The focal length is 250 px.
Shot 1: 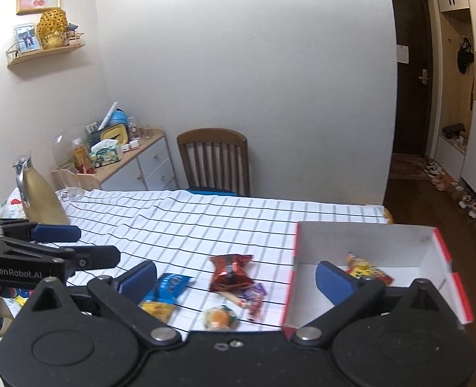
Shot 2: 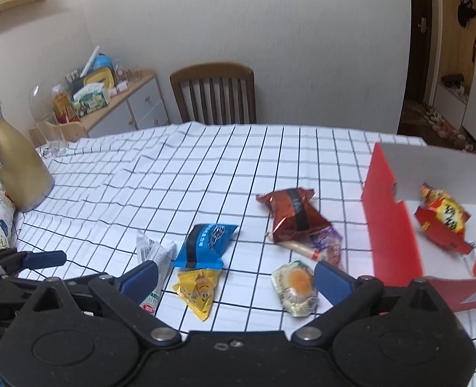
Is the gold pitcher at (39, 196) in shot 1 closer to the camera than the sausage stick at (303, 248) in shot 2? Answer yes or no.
No

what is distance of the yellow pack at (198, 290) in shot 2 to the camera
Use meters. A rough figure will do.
0.26

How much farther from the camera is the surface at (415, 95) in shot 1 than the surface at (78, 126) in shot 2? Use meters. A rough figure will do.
1.43

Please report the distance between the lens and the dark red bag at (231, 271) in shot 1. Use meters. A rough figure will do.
0.41

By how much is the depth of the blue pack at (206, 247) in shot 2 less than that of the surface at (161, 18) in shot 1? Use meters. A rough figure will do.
0.74

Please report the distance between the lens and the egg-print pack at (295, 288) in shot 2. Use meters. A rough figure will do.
0.24

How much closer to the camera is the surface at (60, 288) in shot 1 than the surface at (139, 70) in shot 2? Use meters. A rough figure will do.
1.05

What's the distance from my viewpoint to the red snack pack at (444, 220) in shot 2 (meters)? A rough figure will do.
0.24

